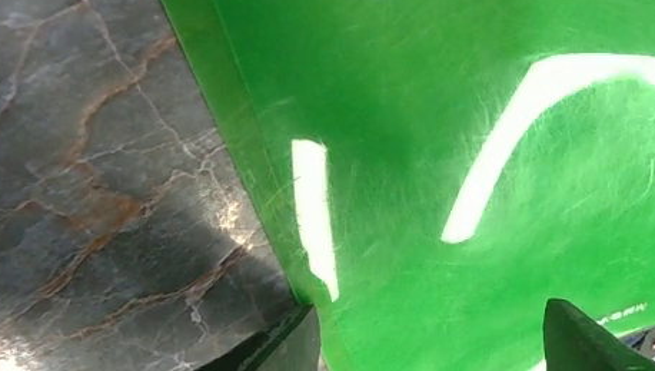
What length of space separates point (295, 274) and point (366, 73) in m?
0.050

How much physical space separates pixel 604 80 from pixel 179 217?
0.094m

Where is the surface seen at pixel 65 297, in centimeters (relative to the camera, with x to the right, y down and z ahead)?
(-4.4, 1.9, 11.3)

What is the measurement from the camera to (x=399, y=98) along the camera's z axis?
4.66 inches

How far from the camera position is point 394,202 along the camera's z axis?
0.136 metres

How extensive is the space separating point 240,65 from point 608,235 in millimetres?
124

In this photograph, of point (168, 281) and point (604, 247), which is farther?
point (604, 247)

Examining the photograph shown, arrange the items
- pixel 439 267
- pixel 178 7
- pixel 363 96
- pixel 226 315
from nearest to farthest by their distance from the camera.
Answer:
pixel 178 7, pixel 363 96, pixel 226 315, pixel 439 267

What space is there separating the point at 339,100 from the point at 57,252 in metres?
0.053

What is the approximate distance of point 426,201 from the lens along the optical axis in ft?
0.457

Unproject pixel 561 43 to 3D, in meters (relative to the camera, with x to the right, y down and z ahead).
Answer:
(0.048, -0.029, 0.122)

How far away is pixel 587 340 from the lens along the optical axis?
0.338ft

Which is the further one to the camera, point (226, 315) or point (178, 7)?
point (226, 315)

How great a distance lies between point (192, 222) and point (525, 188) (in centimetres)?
7.9

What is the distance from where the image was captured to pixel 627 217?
17.0 cm

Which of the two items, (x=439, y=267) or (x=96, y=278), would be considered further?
(x=439, y=267)

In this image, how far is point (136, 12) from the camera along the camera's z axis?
92mm

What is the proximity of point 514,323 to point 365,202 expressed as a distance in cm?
8.5

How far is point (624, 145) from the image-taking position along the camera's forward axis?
149mm

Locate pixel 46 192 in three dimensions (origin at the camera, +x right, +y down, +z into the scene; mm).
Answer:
(-41, 1, 101)

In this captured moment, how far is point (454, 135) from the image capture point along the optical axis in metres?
0.129

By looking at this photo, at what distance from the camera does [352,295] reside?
0.151 meters

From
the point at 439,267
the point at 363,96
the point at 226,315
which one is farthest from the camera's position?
the point at 439,267
